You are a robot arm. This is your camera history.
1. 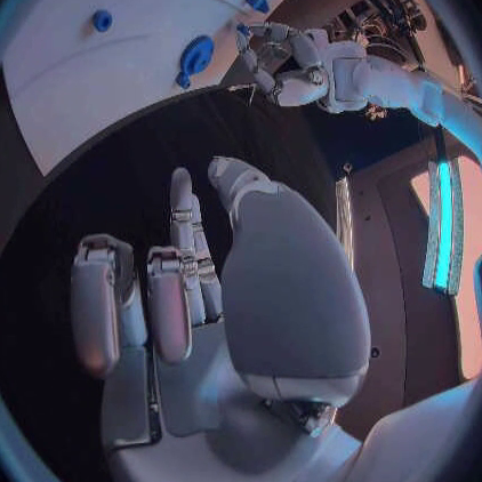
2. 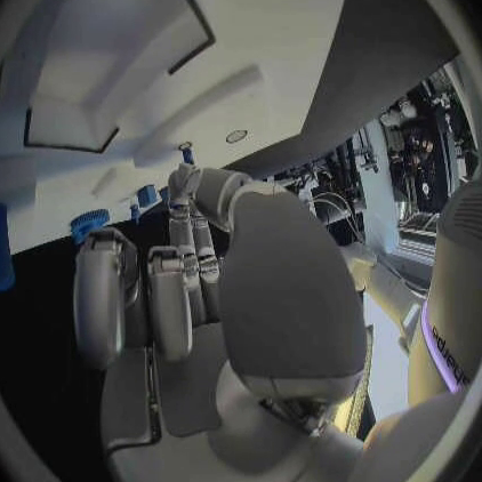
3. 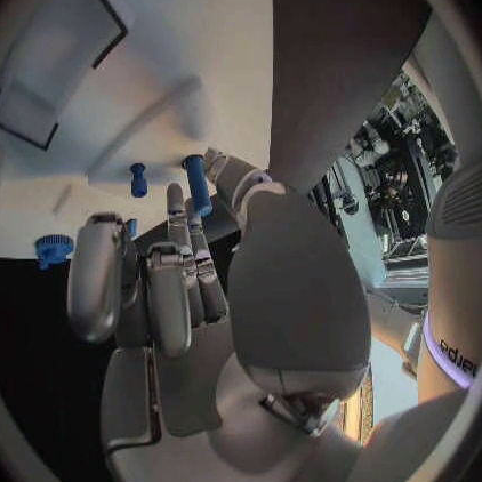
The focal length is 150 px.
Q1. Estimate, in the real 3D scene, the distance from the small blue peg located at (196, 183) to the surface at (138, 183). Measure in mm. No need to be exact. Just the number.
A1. 48

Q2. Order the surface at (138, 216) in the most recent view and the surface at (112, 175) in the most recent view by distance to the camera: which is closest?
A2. surface at (112, 175) in the most recent view

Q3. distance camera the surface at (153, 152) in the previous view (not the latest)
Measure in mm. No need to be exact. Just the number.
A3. 105

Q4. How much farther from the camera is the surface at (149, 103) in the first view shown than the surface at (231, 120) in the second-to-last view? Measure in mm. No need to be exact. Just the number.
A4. 72

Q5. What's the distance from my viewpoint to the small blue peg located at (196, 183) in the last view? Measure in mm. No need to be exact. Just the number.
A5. 122

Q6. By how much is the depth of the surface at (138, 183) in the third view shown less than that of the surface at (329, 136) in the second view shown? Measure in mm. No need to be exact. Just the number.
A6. 179

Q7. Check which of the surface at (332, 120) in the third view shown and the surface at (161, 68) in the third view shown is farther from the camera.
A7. surface at (332, 120) in the third view shown

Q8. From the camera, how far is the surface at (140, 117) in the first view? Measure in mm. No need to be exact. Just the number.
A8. 187

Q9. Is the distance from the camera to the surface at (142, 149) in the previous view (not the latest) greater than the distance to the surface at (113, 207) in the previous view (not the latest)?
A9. no

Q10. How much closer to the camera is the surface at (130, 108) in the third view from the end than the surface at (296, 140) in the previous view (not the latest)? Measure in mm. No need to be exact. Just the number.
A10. 93

